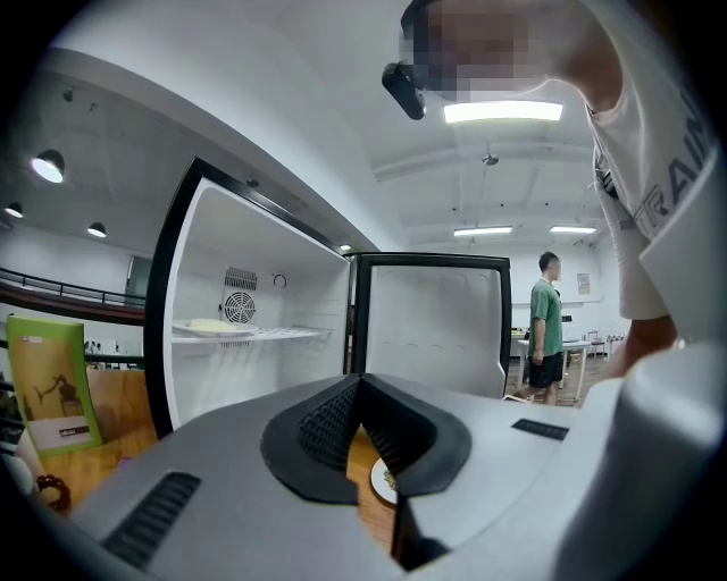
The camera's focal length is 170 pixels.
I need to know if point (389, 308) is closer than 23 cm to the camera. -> no
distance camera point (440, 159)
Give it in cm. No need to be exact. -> around 223 cm
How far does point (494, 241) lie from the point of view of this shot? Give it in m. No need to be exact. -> around 3.86 m
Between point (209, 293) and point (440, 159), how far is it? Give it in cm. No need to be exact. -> around 329 cm
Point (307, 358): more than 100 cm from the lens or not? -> no
